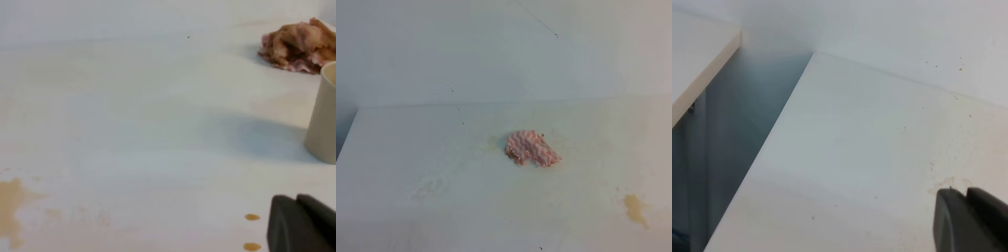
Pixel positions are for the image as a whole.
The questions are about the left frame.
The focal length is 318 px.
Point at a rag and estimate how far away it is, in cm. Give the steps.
Position in the image: (299, 46)
Edges: (294, 71), (301, 21)
Span in pixels = √((301 - 294)² + (71 - 21)²) = 50 px
True span ≈ 7.5 cm
Depth = focal length × true span / span in pixels = 318 × 7.5 / 50 = 47.7 cm
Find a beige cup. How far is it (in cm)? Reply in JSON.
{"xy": [324, 113], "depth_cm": 32.9}
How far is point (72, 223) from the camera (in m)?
0.28
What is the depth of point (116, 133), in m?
0.38
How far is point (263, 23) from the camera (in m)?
0.65
